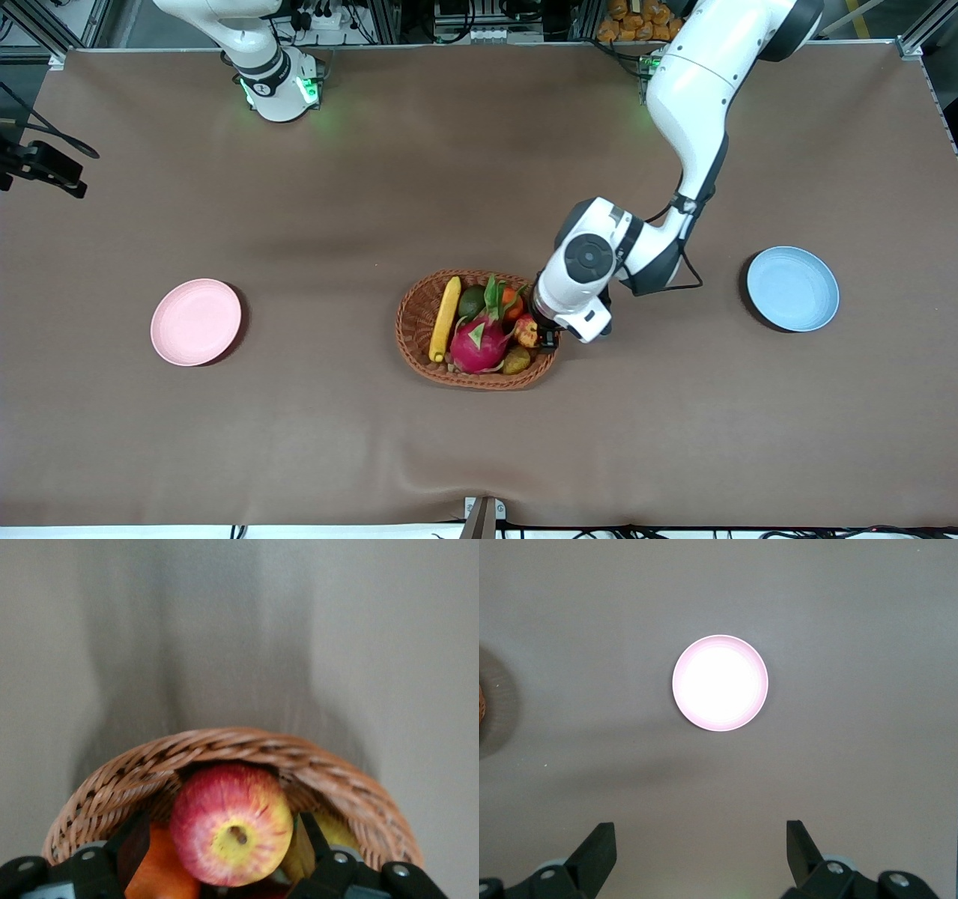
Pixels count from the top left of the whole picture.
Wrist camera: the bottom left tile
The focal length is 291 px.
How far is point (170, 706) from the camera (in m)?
0.21
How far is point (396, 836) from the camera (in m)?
0.17
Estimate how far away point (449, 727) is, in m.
0.22
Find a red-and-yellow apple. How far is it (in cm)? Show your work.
Position in the image: (230, 822)
Endpoints: (213, 766), (248, 883)
Span in the image = √((248 − 213)² + (883 − 766)²) = 122 px
Physical span ≈ 6.8 cm
Distance from the camera = focal length × physical span ÷ span in the image = 291 × 6.8 ÷ 122 = 16.2 cm
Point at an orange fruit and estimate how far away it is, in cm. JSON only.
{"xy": [153, 877], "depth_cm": 16.4}
